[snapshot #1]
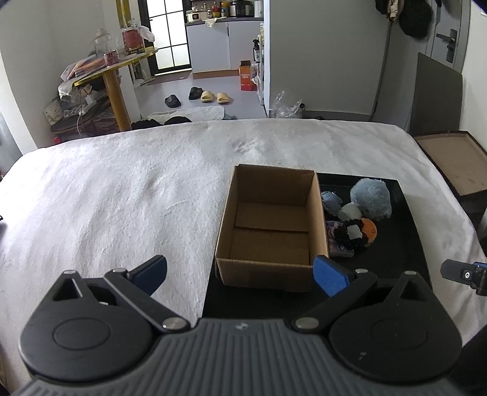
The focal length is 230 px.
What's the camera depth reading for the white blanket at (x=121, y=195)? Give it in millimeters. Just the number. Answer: 492
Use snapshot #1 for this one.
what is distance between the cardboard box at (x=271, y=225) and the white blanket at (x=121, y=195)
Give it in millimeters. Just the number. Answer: 359
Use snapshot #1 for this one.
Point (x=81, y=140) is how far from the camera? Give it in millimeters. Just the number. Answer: 696
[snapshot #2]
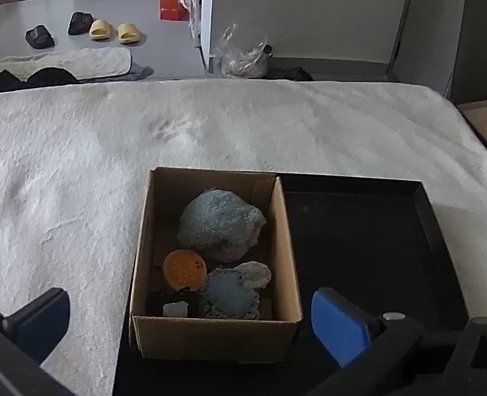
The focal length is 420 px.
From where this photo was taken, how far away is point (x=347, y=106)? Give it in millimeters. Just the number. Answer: 748
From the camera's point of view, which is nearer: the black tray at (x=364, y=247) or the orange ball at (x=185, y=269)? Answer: orange ball
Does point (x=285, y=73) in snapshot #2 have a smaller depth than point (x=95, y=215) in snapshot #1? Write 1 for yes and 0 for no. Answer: 0
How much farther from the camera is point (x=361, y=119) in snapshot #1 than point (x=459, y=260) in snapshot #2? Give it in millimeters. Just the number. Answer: 997
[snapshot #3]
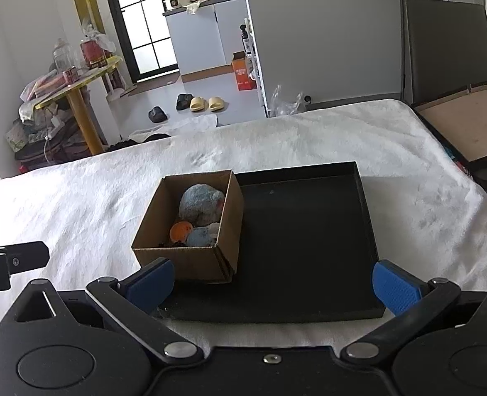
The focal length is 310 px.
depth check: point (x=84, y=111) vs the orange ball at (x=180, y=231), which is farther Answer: point (x=84, y=111)
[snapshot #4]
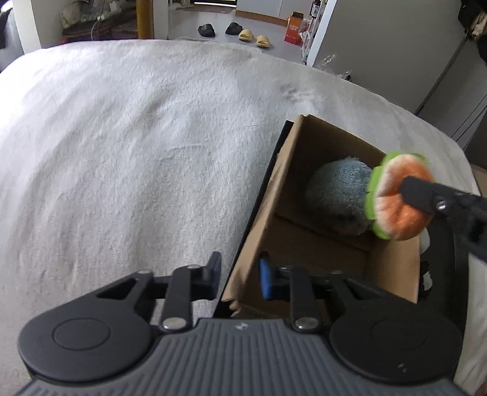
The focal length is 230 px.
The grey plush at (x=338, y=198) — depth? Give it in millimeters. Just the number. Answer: 188
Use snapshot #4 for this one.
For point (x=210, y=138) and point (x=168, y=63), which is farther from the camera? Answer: point (x=168, y=63)
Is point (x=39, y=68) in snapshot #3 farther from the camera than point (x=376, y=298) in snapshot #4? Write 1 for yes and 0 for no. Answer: 1
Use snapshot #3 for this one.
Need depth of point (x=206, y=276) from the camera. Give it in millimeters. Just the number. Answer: 449
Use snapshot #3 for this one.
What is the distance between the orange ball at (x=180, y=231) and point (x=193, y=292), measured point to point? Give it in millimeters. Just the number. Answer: 120
